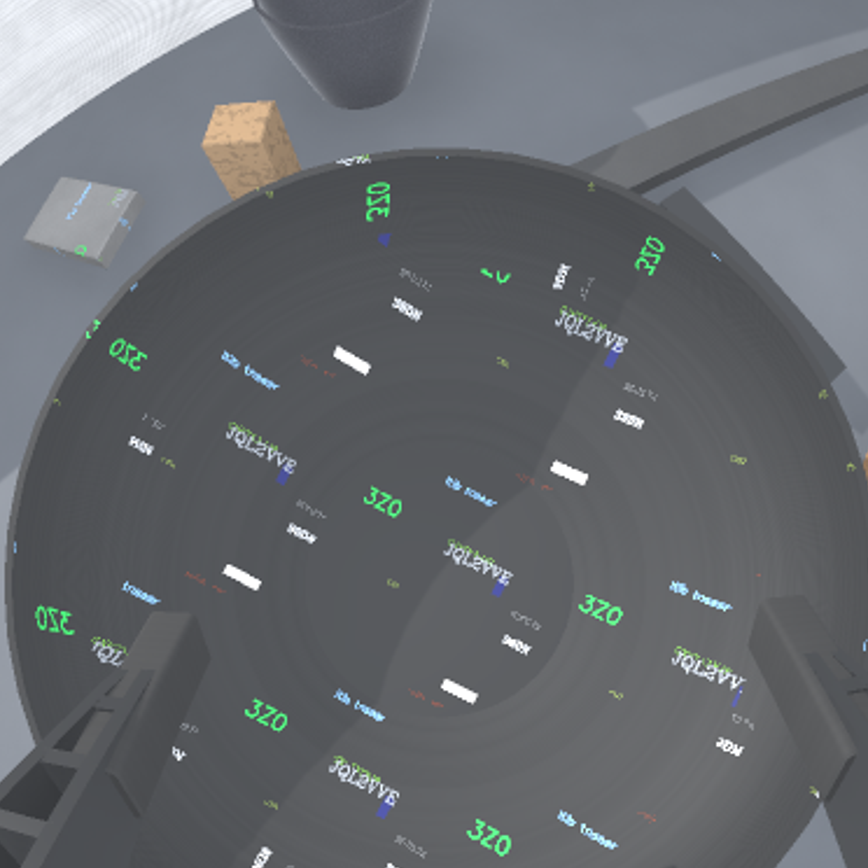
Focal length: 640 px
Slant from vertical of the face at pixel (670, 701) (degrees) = 61°
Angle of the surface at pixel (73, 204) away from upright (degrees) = 90°
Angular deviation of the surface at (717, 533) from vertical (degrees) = 54°
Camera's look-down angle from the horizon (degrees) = 75°
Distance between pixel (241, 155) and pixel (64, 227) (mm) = 113 millimetres
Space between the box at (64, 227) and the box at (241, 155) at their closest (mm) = 56 millimetres
